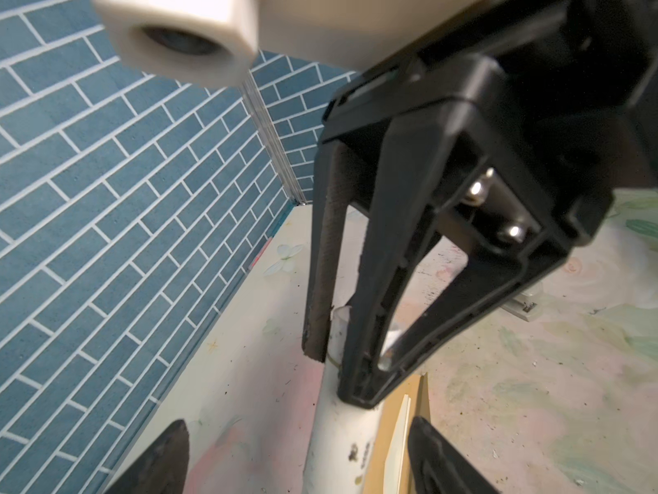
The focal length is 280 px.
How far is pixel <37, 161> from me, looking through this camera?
36 cm.
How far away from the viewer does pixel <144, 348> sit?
49 cm.
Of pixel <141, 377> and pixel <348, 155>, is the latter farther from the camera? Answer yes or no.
No.
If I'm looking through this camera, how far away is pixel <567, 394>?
32 cm.
